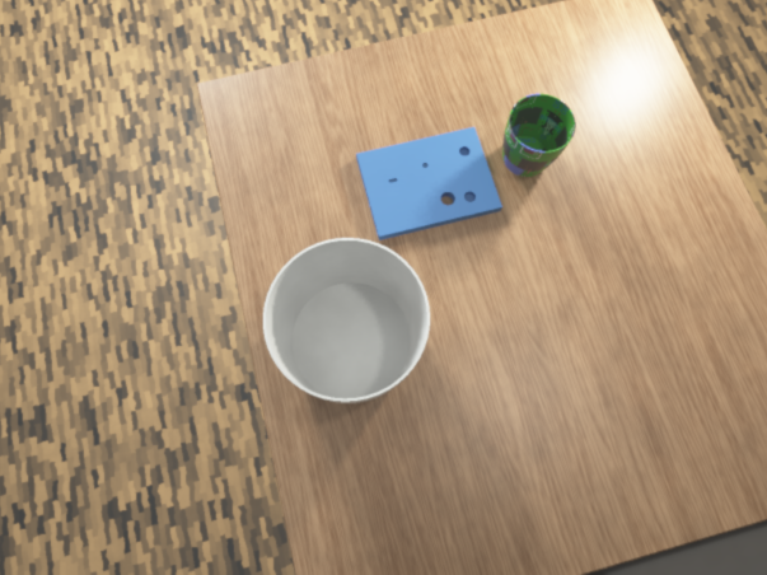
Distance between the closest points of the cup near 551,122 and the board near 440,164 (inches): 0.9
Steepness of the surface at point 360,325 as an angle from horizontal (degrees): 0
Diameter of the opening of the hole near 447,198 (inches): 0.8
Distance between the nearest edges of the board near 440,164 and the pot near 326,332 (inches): 2.4
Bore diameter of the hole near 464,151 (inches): 0.6
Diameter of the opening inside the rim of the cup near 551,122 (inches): 3.1
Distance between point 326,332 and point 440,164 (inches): 10.8
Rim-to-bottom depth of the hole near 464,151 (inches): 0.3
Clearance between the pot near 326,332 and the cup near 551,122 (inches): 8.8
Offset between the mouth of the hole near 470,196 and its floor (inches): 0.3
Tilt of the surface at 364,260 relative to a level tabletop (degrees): 86
